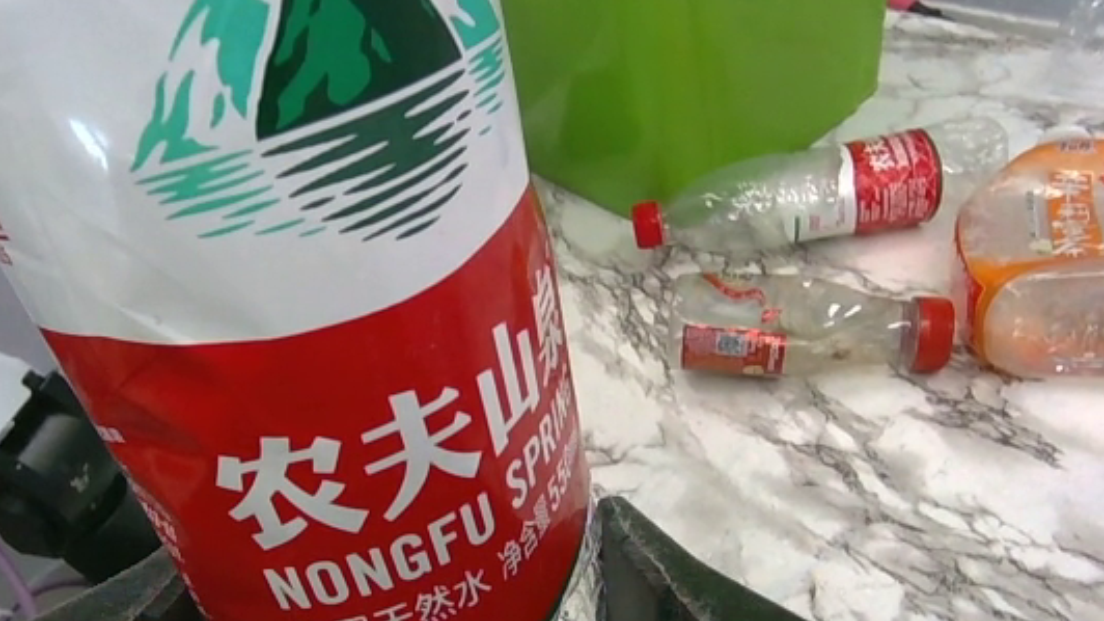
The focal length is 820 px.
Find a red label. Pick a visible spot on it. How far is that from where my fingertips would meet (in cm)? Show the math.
Where the fingertips would meet: pixel (437, 515), depth ≈ 14.9 cm
Red label: pixel (364, 487), depth ≈ 8.9 cm
Ahead = object depth - fingertip depth = 8.9 - 14.9 = -6.0 cm
Right of the fingertips ≈ -0.6 cm
Down from the fingertips ≈ -1.1 cm
Distance = sqrt(ahead^2 + right^2 + down^2) = sqrt((-6.0)^2 + (-0.6)^2 + (-1.1)^2) = 6.1 cm
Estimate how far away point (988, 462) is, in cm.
40.4
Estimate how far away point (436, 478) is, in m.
0.09
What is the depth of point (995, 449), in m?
0.41
